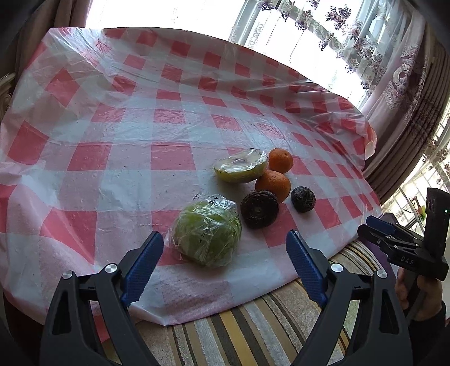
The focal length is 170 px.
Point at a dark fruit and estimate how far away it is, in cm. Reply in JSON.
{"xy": [258, 206], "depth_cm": 17.7}
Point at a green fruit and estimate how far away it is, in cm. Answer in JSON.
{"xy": [244, 167], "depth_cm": 18.9}
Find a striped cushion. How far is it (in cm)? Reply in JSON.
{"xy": [266, 330], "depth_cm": 10.3}
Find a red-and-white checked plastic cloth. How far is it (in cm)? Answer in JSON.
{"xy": [117, 124], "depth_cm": 22.3}
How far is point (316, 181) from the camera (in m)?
0.302
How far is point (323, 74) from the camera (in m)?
0.671
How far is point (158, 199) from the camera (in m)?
0.169
